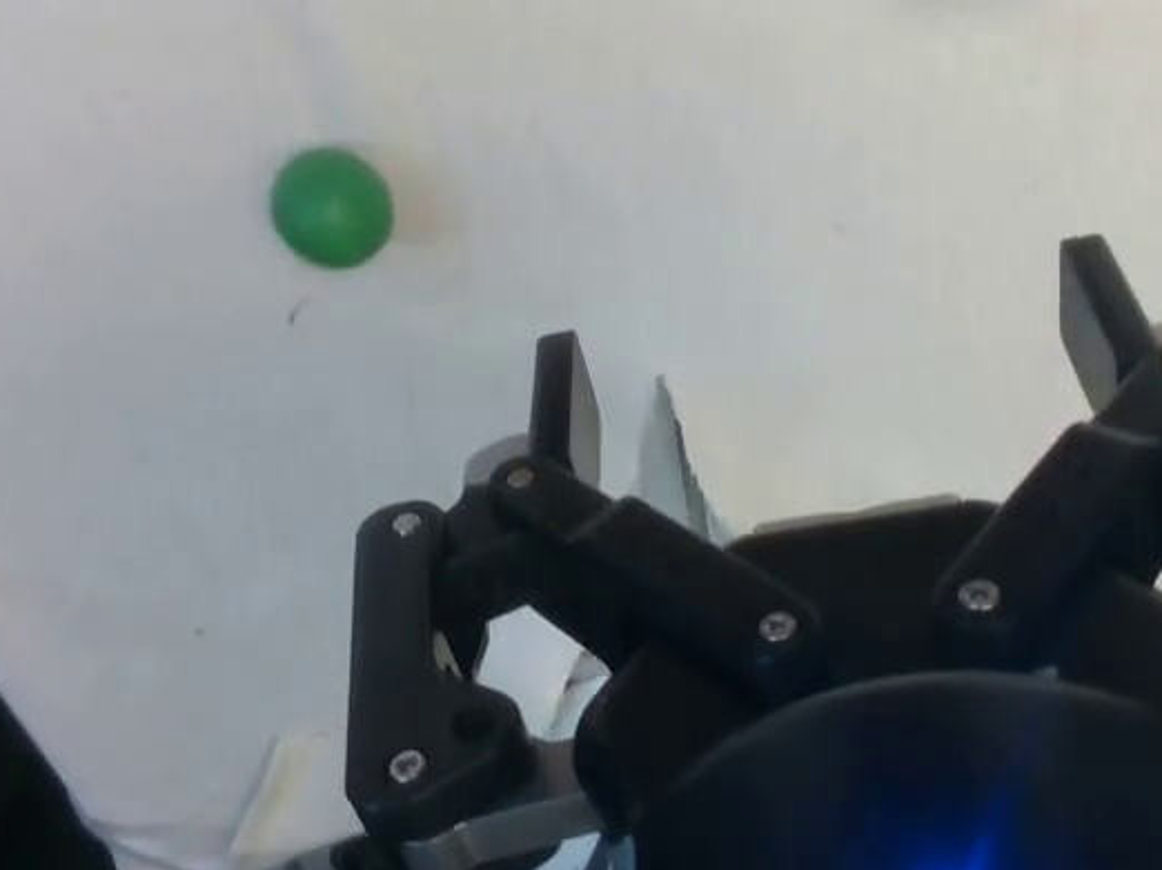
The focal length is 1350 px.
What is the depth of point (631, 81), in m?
0.503
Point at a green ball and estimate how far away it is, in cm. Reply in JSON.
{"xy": [330, 203], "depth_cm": 49.3}
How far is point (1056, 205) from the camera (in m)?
0.544
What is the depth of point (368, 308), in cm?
56.8
